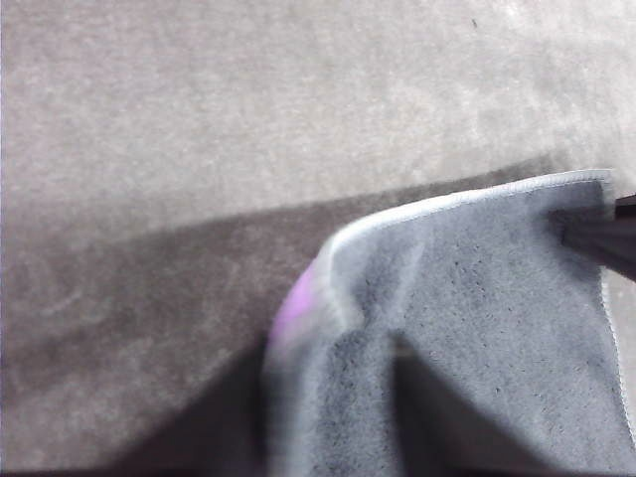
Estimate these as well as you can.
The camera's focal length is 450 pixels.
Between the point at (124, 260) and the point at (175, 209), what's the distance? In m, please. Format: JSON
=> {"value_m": 0.021}
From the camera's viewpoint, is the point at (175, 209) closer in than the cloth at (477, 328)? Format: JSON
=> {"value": true}
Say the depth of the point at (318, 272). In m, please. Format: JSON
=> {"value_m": 0.152}
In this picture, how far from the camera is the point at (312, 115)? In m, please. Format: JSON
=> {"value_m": 0.167}
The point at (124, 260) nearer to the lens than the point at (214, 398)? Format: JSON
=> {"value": false}
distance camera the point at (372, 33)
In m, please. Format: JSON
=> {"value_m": 0.191}
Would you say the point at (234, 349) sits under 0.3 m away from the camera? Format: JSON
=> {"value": true}
